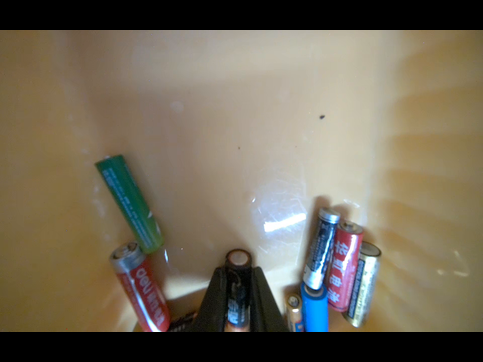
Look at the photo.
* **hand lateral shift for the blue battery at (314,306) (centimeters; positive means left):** -4.2
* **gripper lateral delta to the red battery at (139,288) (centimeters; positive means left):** 4.8
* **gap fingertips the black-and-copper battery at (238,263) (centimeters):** 1.7
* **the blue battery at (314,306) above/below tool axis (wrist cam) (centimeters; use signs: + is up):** -1.4
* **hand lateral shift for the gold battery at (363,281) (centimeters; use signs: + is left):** -6.7
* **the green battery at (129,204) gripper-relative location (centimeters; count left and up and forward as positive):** 4.8, 4.5, -0.1
